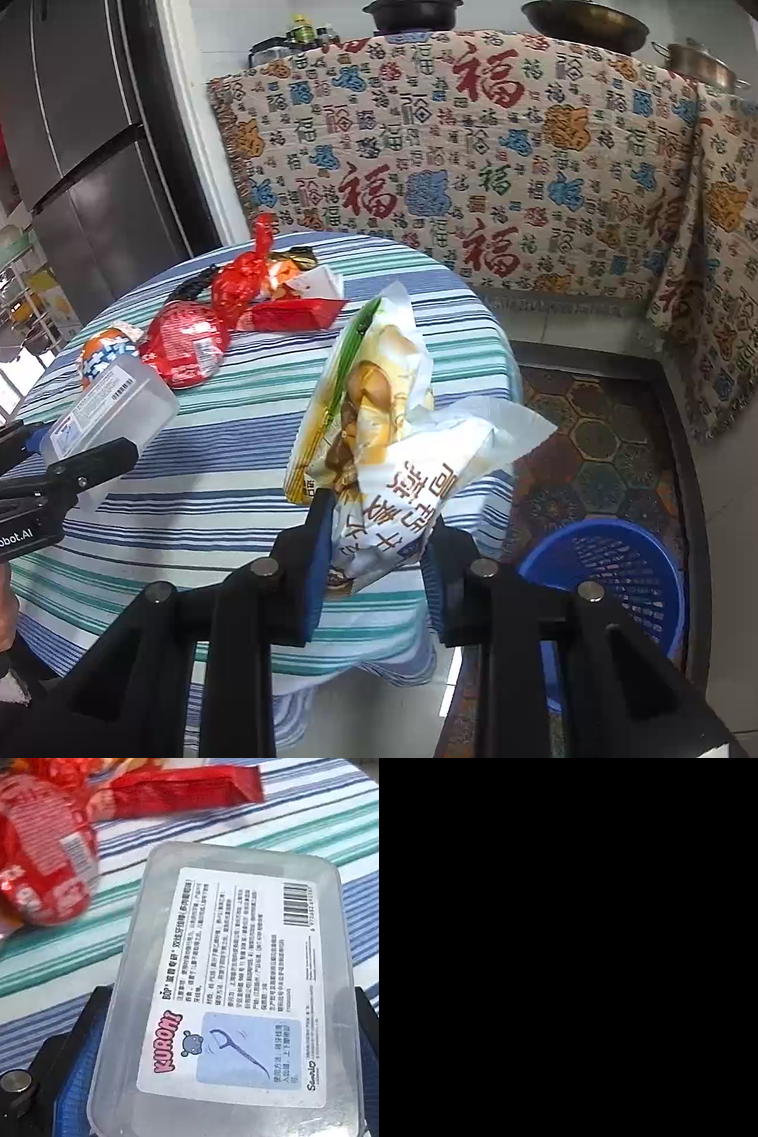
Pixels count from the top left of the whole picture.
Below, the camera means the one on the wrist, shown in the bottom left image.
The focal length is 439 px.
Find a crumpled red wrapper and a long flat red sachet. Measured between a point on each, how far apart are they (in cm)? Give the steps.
Crumpled red wrapper: at (33, 847), depth ≈ 20.8 cm
Long flat red sachet: at (182, 790), depth ≈ 28.8 cm
Difference in the image plane ≈ 8.1 cm
Depth difference = 28.8 − 20.8 = 8.0 cm
Distance = √(difference in the image plane² + depth difference²) = √(8.1² + 8.0²) = 11.4 cm
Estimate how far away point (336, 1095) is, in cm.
8.6
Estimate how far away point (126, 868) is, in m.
0.265
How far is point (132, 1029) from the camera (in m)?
0.095
